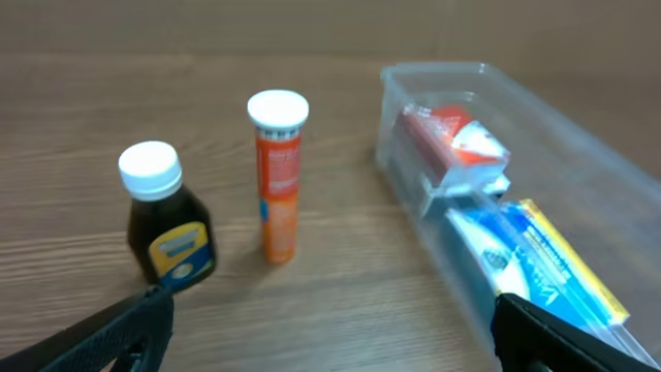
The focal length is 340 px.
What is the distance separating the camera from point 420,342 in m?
0.234

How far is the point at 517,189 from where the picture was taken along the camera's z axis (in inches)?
13.82

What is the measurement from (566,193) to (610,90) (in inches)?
18.06

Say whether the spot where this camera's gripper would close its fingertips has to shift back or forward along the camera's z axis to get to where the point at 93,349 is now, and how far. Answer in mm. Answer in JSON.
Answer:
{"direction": "back", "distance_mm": 30}

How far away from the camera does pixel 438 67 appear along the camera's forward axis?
0.346m

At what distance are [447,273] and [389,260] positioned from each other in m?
0.048

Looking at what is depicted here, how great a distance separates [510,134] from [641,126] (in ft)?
1.103

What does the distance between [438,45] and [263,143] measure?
561 mm

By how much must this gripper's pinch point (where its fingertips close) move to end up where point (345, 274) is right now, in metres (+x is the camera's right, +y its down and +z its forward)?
(0.012, 0.036, 0.173)

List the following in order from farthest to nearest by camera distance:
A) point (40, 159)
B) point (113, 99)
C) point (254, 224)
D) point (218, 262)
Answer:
1. point (113, 99)
2. point (40, 159)
3. point (254, 224)
4. point (218, 262)

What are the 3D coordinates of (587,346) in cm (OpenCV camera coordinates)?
(4.9, 3.1, 6.4)

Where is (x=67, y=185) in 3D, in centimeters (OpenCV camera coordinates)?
(-24.4, -0.2, 30.6)

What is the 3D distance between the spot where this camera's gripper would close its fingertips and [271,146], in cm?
11.2

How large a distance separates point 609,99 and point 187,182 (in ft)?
2.245

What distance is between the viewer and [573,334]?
0.068 m

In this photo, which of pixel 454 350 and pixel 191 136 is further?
pixel 191 136

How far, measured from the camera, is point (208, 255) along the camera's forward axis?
0.241m

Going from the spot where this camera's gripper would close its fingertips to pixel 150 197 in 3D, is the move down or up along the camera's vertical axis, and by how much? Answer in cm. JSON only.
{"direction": "up", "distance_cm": 2.8}

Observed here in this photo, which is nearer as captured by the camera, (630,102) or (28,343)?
(28,343)

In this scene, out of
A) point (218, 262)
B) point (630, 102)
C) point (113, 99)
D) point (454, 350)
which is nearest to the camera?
point (454, 350)

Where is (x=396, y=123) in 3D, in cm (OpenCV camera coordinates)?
(6.2, -6.2, 32.6)

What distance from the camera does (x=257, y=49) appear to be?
0.563 meters

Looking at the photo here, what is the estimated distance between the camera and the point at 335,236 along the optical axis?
0.970 ft

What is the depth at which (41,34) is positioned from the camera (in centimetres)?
47.9

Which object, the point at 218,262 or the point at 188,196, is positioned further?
the point at 218,262

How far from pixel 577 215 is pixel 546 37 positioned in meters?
0.523

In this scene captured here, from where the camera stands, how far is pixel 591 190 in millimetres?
276
